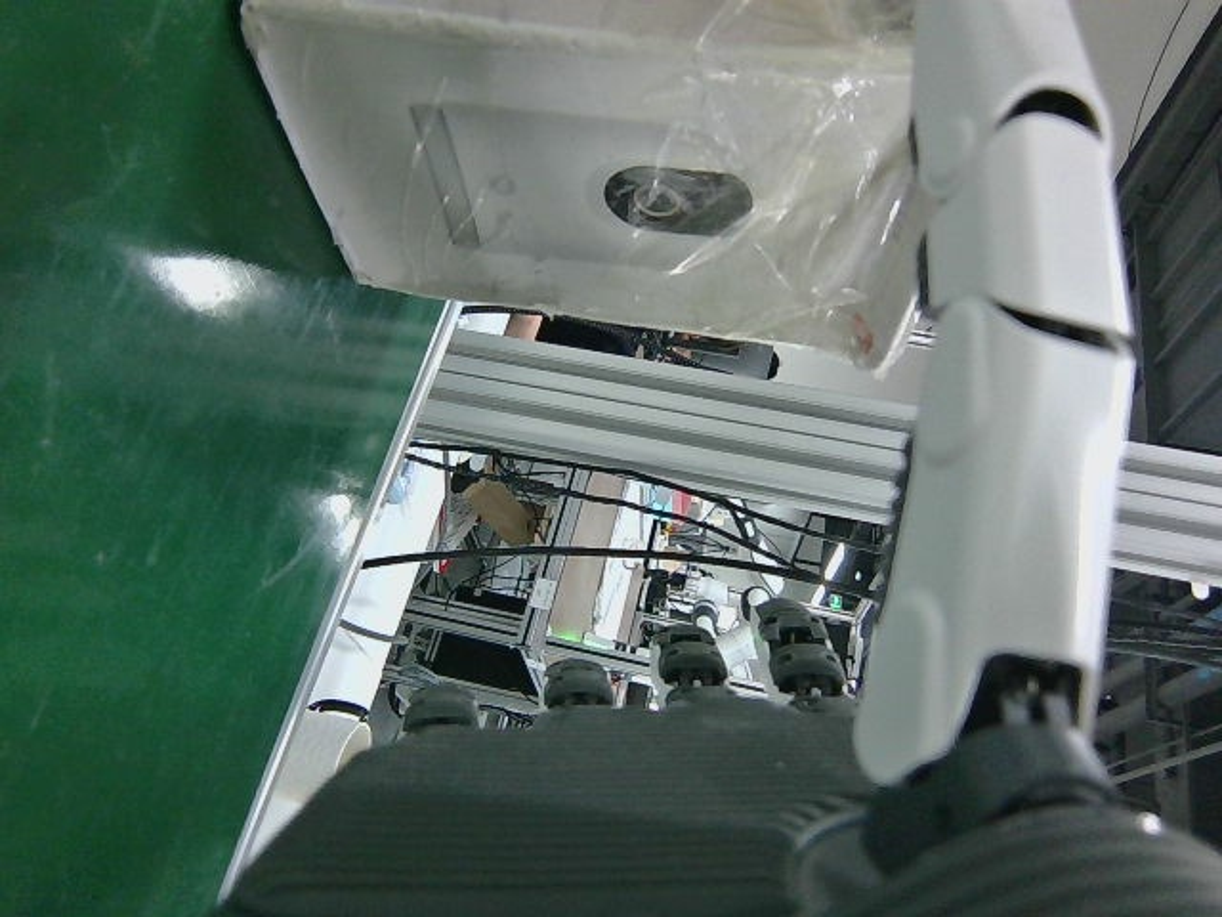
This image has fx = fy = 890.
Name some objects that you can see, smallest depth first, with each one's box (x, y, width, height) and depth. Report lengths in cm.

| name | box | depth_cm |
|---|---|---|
| white box | [242, 0, 676, 367] | 19.9 |
| aluminum profile beam | [418, 332, 804, 253] | 45.7 |

